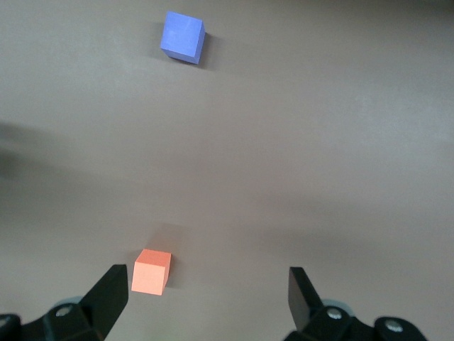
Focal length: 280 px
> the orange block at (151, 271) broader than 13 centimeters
nope
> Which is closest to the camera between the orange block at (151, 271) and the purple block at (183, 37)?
the purple block
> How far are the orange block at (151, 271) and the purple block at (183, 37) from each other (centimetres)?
43.3 centimeters
